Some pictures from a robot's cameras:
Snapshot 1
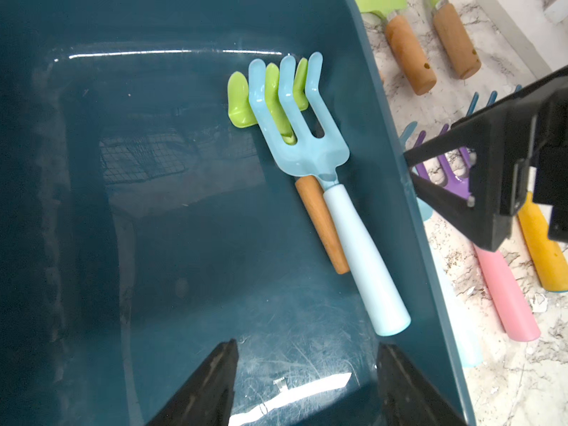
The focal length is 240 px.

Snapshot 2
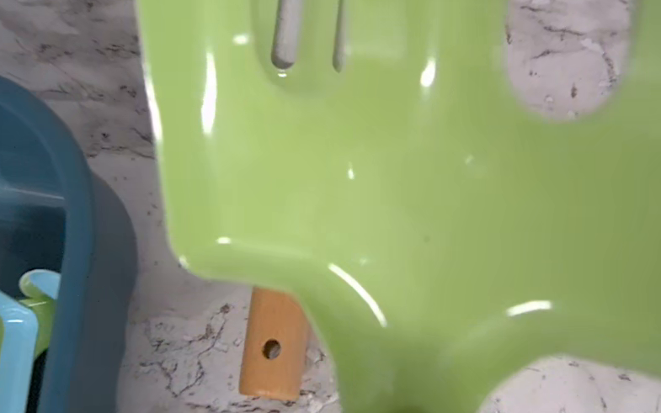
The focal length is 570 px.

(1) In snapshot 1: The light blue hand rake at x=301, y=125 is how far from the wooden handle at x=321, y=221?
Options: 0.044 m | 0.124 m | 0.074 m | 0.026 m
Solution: 0.074 m
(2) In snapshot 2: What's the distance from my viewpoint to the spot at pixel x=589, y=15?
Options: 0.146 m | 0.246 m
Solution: 0.246 m
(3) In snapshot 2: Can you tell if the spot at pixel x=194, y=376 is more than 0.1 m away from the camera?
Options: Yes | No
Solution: Yes
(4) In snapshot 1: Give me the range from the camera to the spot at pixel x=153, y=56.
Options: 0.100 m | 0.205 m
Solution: 0.205 m
